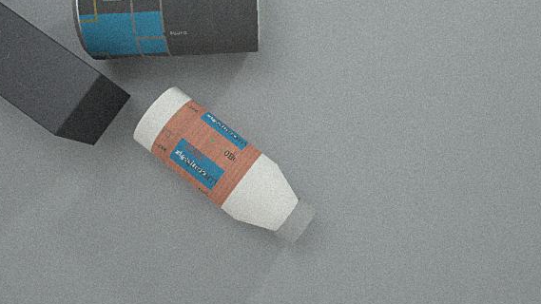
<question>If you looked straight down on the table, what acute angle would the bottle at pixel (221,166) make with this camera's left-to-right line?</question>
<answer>Roughly 37°.</answer>
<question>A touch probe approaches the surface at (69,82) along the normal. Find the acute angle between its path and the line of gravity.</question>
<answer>Roughly 0°.</answer>
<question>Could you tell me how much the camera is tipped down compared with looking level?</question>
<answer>Roughly 85°.</answer>
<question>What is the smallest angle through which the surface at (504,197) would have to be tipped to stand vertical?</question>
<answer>Roughly 90°.</answer>
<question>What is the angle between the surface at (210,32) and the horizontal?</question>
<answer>Roughly 52°.</answer>
